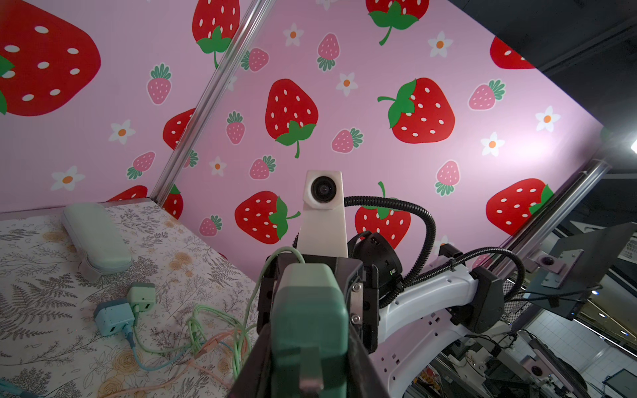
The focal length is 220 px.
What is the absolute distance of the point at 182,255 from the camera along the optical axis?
617 mm

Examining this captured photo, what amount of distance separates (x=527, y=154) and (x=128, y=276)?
104.8 centimetres

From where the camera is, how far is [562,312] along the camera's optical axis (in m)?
0.489

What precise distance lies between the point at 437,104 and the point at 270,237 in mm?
639

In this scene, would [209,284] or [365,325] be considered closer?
[365,325]

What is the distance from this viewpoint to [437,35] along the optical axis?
0.611 metres

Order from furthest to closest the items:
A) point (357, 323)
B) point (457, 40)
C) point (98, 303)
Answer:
point (457, 40) → point (98, 303) → point (357, 323)

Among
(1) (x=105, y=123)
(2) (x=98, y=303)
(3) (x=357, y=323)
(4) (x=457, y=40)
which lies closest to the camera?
(3) (x=357, y=323)

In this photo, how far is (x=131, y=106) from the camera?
52.5cm

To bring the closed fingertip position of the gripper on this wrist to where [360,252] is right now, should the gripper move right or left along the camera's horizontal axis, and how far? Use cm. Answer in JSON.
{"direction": "right", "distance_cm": 6.5}

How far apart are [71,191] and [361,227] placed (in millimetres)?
756

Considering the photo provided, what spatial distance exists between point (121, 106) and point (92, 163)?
0.472 feet

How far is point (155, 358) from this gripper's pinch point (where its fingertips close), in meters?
0.426

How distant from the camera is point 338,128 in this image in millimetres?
685

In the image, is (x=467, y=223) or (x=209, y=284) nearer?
(x=209, y=284)

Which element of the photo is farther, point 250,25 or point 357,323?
point 250,25

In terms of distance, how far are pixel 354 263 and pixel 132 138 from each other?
672mm

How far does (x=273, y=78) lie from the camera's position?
0.690m

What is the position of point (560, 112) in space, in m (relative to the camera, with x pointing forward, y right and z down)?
(0.604, 0.683, -0.245)

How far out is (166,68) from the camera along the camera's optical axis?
54.2 cm

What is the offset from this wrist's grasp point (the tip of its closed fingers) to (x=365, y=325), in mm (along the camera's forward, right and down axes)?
(92, 48, 40)

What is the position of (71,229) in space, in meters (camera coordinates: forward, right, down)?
(0.436, -0.466, 0.037)

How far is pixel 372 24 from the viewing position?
63.0 centimetres

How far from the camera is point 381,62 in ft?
2.106

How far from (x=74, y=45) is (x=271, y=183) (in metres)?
0.485

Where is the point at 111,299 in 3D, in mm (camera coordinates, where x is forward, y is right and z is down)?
(408, -362, 156)

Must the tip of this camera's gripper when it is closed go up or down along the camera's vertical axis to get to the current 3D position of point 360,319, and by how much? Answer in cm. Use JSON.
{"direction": "down", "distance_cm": 2.9}
